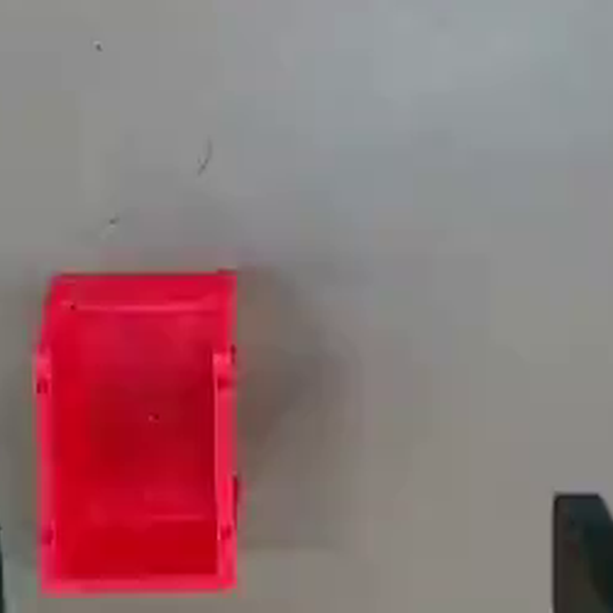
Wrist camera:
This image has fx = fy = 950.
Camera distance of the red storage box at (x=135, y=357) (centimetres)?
It's roughly 60.5 centimetres from the lens.
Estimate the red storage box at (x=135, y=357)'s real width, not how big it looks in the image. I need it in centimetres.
Close to 11.0 centimetres.
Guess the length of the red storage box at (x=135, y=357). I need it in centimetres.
Around 18.3 centimetres long.
